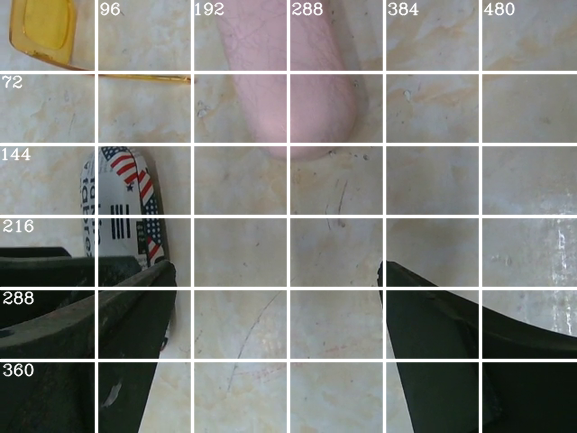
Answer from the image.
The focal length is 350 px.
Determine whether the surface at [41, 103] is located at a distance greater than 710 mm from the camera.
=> no
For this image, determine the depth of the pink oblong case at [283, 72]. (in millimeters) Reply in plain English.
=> That's 181 mm.
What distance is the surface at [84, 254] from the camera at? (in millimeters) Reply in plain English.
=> About 309 mm.
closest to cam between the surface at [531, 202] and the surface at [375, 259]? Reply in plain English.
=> Looks like the surface at [531, 202].
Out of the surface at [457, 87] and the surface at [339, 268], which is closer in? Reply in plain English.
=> Closer: the surface at [457, 87]
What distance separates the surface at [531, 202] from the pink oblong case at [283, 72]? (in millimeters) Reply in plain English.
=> Roughly 137 mm.
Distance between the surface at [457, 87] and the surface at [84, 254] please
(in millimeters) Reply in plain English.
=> Estimated: 312 mm.
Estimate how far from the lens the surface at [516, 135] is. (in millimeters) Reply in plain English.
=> It's about 169 mm away.
